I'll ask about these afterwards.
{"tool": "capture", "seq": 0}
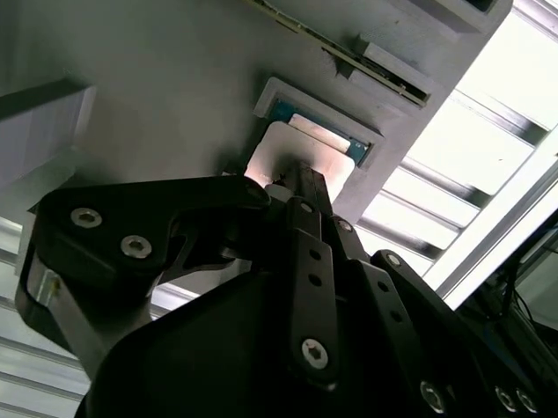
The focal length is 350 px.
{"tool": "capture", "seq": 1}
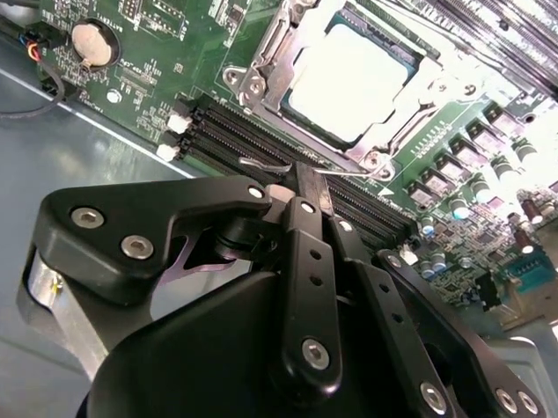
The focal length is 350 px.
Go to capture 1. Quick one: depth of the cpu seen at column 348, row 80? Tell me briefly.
Around 6.1 inches.
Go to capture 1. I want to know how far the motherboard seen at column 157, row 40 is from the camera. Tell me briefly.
About 6.6 inches from the camera.
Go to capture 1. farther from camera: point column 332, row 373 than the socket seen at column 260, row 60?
no
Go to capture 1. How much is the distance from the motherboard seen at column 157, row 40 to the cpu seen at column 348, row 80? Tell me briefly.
I get 3.7 inches.
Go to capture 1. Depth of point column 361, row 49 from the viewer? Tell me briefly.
The camera is 5.7 inches from point column 361, row 49.
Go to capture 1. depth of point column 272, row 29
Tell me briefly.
5.9 inches from the camera.
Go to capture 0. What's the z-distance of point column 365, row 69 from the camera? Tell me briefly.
Approximately 5.0 inches.
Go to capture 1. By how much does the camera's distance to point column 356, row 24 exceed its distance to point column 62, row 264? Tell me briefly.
Point column 356, row 24 sits 2.8 inches further back.
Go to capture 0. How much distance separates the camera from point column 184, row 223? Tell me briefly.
Maybe 3.8 inches.
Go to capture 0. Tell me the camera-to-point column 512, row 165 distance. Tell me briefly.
Roughly 7.0 inches from the viewpoint.
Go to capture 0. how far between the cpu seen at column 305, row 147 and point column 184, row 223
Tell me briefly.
Somewhere around 2.9 inches.
